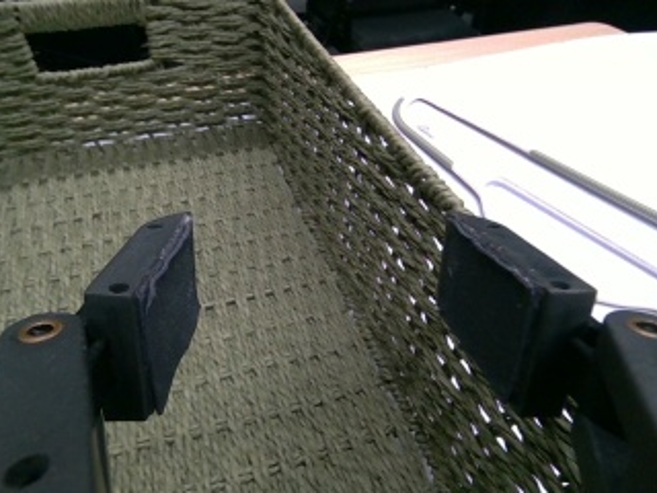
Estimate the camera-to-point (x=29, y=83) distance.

0.301 m

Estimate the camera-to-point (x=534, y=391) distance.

0.085 m

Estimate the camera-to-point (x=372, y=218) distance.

0.221 m

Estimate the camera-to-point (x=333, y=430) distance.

0.216 m

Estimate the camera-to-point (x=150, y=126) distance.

0.358 m

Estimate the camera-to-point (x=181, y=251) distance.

0.093 m

